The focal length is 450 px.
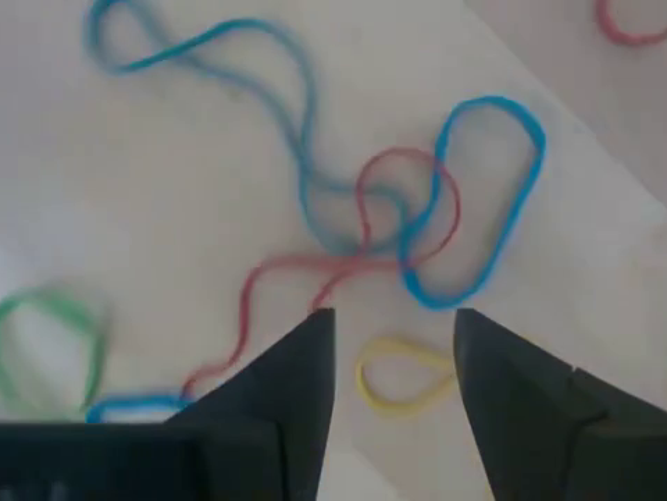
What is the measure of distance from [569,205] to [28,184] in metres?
0.198

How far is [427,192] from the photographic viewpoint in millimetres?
149

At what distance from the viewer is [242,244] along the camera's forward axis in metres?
0.167

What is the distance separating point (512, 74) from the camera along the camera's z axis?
13.5 cm

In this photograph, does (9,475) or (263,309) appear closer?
(9,475)

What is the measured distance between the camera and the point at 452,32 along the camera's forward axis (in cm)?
13.6

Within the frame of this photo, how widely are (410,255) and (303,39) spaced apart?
79mm

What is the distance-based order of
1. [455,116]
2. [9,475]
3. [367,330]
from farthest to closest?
[367,330] > [455,116] > [9,475]

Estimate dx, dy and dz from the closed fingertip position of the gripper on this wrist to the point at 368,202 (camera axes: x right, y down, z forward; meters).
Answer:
(-0.003, -0.034, 0.045)

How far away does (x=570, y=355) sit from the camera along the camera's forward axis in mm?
151

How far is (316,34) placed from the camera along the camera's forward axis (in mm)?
144

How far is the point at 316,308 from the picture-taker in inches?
6.56

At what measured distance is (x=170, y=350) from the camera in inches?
7.25

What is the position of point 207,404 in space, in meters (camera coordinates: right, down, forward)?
(-0.017, 0.021, 0.062)

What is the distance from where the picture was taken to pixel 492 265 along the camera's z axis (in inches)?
5.87

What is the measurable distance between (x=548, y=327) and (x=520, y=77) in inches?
3.23

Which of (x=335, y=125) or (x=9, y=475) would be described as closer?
(x=9, y=475)

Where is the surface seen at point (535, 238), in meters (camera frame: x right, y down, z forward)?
(0.066, -0.004, 0.145)

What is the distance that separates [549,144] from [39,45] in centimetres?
18.0

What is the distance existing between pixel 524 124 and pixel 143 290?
0.150 metres

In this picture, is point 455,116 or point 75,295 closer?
point 455,116

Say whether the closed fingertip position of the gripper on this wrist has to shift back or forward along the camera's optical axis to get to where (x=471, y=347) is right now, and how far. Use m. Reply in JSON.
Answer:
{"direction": "back", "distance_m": 0.021}

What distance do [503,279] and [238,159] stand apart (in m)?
0.100

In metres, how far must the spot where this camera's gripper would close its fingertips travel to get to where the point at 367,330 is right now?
0.057

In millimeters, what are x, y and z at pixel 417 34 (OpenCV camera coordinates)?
(26, -67, 138)

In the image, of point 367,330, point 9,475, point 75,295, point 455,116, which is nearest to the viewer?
point 9,475

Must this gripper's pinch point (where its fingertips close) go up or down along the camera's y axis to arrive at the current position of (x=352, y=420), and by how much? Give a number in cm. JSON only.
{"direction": "down", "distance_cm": 4.8}
